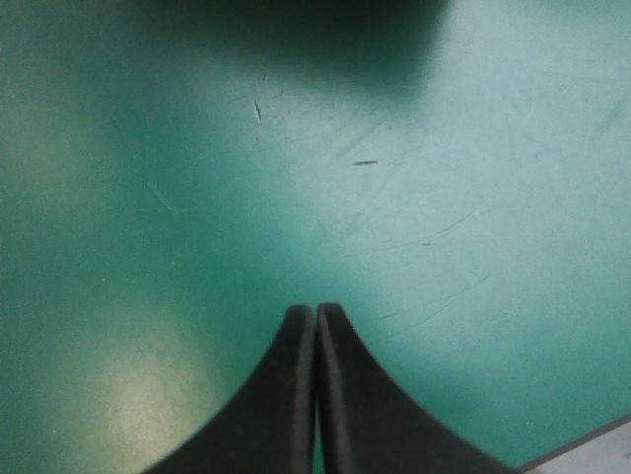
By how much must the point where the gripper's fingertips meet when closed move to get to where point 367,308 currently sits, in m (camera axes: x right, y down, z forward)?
(0.020, 0.006, 0.069)

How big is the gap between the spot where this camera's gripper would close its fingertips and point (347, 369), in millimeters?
35

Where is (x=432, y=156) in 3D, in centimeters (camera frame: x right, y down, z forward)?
(4.9, -2.3, 19.9)

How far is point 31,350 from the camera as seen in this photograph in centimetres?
19.3

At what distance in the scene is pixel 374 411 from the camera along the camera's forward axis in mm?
73

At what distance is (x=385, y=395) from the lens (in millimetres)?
78

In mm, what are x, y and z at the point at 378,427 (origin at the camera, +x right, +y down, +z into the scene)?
(9, 30, 69)

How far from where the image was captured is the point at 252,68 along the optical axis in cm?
21.0

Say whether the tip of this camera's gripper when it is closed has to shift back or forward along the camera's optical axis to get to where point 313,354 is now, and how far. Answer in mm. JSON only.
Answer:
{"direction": "back", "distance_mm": 26}

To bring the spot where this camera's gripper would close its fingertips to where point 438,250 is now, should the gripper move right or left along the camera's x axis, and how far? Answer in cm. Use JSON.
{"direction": "right", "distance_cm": 4.8}

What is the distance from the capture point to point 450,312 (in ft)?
0.614

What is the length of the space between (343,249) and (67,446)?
5.05 inches

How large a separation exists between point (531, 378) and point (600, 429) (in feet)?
0.093

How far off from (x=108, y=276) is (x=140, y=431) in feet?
0.198

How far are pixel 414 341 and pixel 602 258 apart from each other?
3.10 inches

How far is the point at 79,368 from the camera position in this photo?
0.191 meters

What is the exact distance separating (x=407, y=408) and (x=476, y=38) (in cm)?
17.8

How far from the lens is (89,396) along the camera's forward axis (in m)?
0.189

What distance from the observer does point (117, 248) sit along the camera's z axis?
0.199 m

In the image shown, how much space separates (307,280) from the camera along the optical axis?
0.631 ft

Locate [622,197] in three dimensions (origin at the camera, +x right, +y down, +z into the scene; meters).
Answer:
(0.121, -0.006, 0.192)

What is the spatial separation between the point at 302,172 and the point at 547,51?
11.4cm
